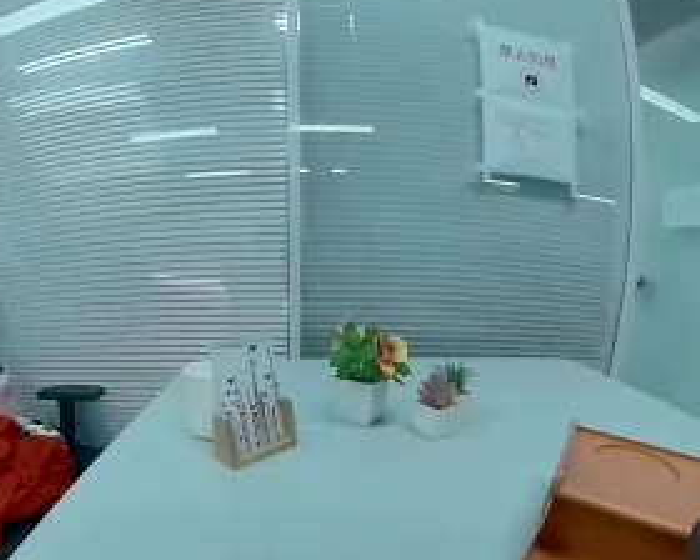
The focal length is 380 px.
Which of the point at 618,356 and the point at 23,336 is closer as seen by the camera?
the point at 23,336

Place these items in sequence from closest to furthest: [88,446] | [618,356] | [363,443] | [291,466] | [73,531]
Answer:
[73,531] → [291,466] → [363,443] → [88,446] → [618,356]

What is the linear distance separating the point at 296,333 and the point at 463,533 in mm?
800

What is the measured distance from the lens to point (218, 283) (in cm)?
101.7

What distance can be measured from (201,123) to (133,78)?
0.830 feet

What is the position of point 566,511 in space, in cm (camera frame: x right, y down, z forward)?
(17.2, 16.2, 23.6)

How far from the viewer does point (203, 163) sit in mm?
1000

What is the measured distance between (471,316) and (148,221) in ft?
3.142

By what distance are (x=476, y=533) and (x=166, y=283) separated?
981mm

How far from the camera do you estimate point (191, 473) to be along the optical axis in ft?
1.141

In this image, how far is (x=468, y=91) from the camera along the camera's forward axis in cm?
108.5

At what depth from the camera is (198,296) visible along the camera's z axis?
1011 mm

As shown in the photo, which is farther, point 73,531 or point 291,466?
point 291,466

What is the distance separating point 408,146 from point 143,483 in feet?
3.351

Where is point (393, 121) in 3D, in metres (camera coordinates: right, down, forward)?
(0.123, -0.436, 1.063)

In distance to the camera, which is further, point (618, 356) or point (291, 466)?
point (618, 356)

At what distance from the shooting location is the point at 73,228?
0.957 m

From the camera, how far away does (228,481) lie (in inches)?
13.46

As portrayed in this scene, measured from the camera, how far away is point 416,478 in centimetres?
37.1

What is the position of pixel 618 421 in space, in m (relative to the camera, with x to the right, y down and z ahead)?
(0.455, 0.204, 0.547)

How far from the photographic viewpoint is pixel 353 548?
25.5 centimetres

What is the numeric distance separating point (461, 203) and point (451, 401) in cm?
74.1

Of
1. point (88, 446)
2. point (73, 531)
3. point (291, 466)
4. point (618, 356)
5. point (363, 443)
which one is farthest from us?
point (618, 356)
